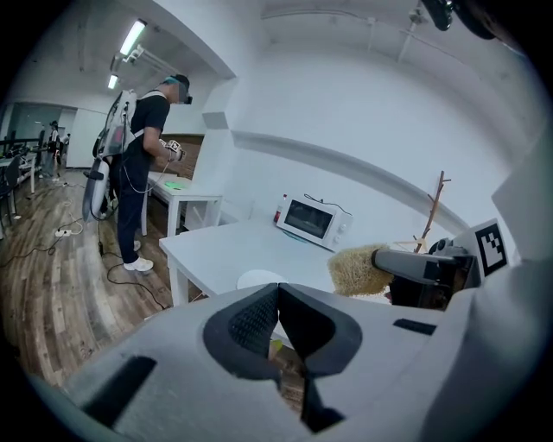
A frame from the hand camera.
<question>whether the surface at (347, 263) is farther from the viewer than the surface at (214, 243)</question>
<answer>No.</answer>
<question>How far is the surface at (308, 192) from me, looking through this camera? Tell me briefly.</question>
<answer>Approximately 48.6 inches.</answer>
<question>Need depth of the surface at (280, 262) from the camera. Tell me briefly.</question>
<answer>18.7 inches from the camera.</answer>
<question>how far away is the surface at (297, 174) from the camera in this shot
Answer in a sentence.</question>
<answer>It's 49.1 inches away.</answer>
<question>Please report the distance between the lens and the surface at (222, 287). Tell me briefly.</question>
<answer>Approximately 10.8 inches.</answer>
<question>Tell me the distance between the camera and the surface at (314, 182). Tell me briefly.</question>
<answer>47.5 inches.</answer>
